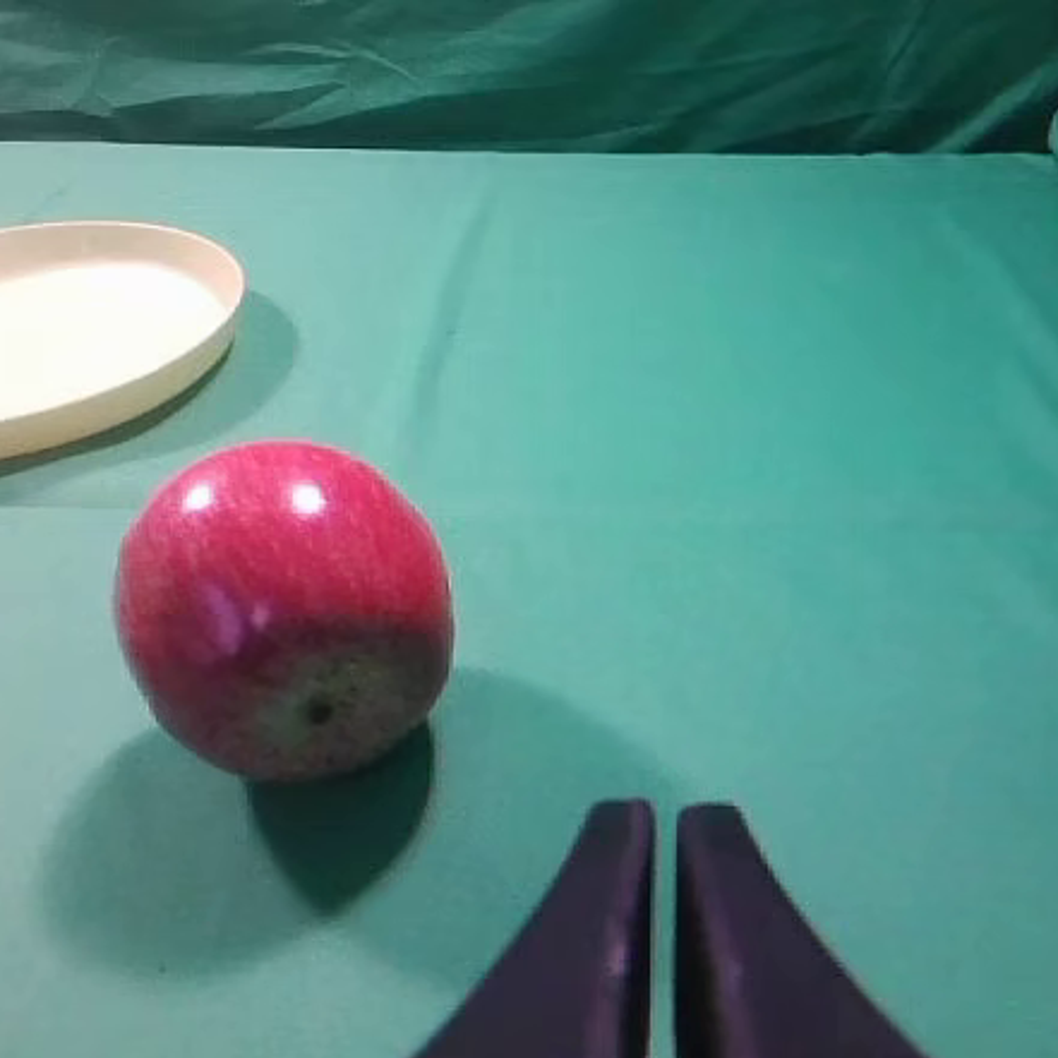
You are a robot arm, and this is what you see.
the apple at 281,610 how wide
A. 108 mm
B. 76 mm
B
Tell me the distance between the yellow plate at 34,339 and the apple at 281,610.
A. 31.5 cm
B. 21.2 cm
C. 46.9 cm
A
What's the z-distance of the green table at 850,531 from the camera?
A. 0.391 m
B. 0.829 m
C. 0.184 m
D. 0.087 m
A
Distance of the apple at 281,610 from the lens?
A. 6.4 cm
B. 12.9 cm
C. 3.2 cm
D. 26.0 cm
D
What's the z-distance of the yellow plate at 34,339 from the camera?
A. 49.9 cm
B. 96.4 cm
A
